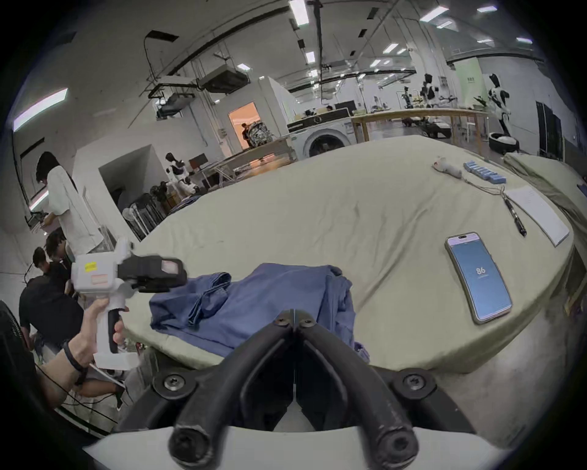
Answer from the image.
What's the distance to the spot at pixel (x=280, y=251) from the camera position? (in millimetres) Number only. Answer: 373
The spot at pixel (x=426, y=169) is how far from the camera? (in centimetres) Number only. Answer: 44
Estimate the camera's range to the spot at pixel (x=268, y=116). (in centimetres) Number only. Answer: 533
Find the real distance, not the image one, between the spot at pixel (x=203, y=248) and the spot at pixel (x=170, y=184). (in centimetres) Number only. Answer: 408
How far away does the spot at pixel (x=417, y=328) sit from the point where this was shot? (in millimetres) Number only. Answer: 152
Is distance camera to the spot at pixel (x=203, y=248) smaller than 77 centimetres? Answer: yes
